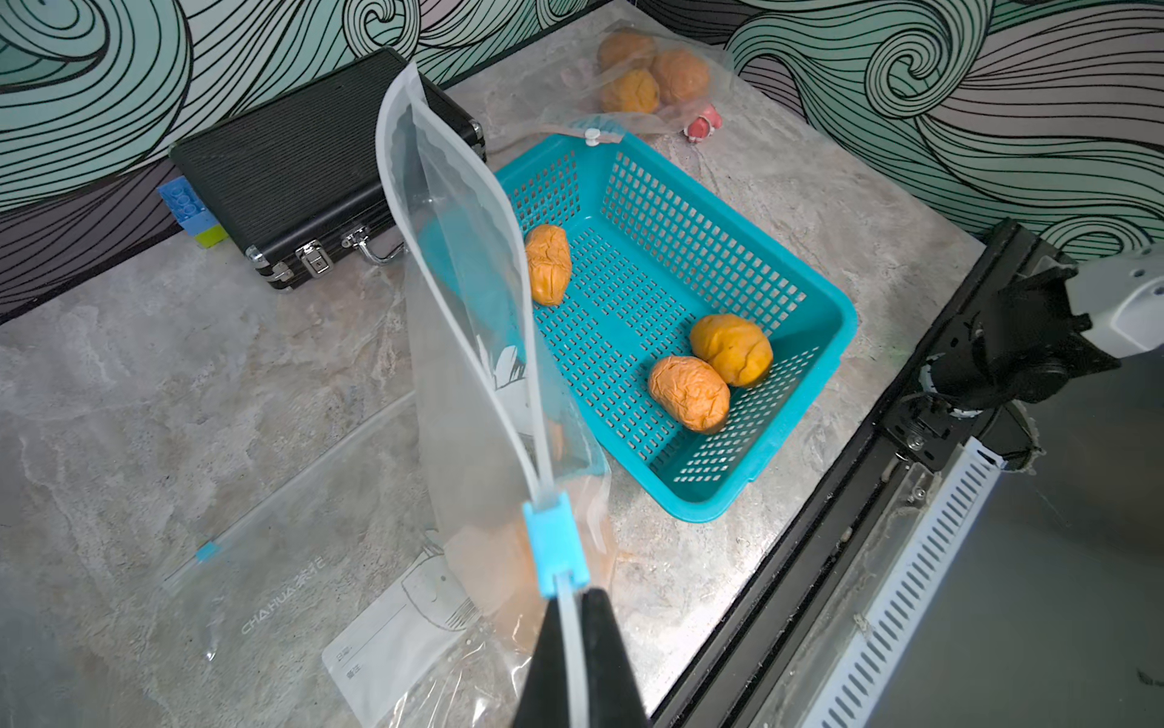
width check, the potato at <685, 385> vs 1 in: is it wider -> yes
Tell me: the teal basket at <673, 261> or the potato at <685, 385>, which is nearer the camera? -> the potato
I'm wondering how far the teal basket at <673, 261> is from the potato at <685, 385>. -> 16.4 cm
